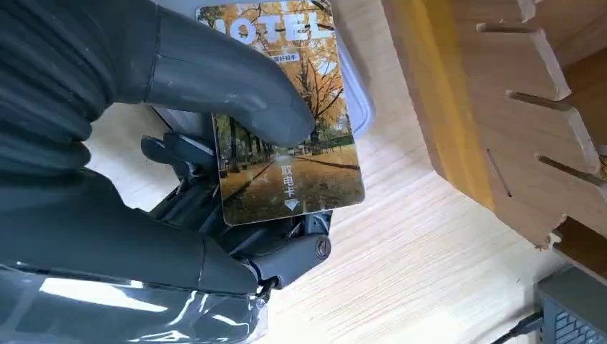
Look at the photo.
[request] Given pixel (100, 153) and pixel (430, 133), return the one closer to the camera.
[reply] pixel (100, 153)
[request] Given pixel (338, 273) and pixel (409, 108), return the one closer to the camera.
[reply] pixel (409, 108)
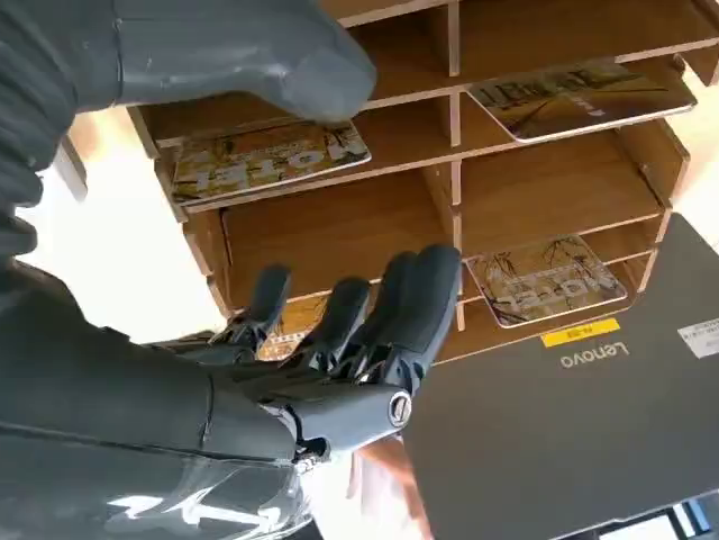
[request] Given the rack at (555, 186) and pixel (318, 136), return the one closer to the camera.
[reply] pixel (318, 136)
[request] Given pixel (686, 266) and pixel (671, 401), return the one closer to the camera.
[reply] pixel (671, 401)
